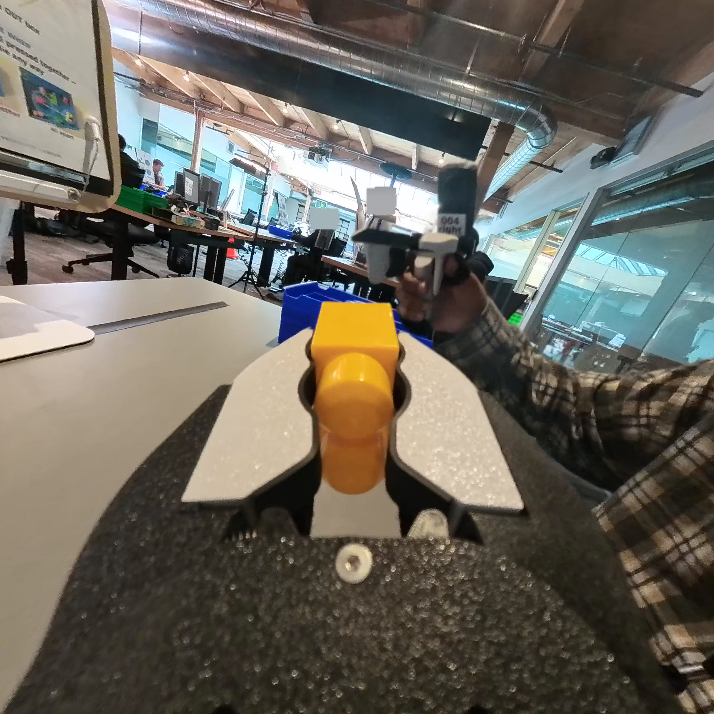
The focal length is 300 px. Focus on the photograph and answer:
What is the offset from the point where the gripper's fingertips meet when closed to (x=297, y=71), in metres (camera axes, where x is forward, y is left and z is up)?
(3.627, 0.746, 3.578)

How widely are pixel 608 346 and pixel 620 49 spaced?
277.6cm

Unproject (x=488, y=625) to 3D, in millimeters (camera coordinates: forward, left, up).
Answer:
(43, -19, -39)

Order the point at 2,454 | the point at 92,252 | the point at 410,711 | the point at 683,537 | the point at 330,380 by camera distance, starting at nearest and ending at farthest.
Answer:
the point at 410,711 < the point at 330,380 < the point at 2,454 < the point at 683,537 < the point at 92,252

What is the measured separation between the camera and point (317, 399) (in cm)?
9.8

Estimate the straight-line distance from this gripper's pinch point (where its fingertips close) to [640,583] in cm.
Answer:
36.7

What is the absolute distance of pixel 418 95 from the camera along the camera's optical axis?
127.18 inches

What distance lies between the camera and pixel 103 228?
8.017ft

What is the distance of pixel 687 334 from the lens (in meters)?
1.921

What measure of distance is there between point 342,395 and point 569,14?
380.5 centimetres

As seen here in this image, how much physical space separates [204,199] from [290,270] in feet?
4.373

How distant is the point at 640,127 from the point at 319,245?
353.3 cm

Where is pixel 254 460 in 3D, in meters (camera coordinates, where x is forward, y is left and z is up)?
(0.070, 0.024, -0.024)

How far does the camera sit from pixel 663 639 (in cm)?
24.1

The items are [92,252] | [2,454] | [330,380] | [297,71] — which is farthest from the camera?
[297,71]

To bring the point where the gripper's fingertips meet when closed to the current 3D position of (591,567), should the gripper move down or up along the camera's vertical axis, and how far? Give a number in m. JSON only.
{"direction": "down", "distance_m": 0.047}

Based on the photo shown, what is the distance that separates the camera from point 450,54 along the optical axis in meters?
3.272

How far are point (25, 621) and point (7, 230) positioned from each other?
37.6 centimetres

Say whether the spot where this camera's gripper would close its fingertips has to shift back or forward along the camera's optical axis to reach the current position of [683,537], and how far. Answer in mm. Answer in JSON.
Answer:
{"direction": "forward", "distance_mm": 125}

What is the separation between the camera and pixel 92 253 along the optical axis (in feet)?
10.695

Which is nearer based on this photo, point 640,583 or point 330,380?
point 330,380

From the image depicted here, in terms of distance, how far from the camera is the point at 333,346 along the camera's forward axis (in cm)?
10.6

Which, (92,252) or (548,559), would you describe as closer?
(548,559)

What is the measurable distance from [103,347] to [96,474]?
8.31 inches

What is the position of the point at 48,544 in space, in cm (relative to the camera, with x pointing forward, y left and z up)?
(16.4, 16.9, -10.3)

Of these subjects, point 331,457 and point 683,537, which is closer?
point 331,457

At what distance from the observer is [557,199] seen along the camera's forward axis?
4372 mm
